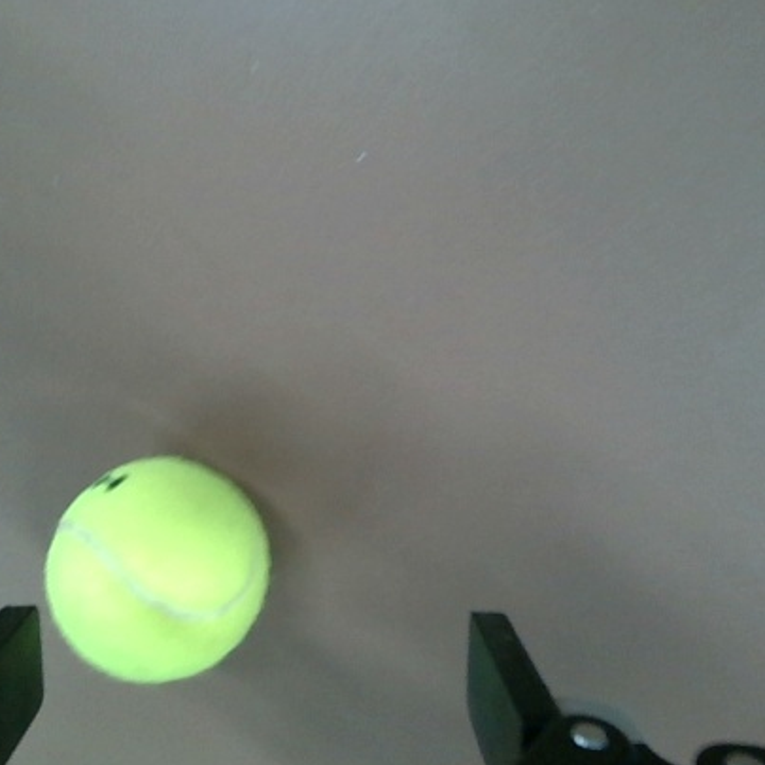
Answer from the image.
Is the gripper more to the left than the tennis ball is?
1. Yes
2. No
2
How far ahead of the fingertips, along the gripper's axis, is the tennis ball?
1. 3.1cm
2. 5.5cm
1
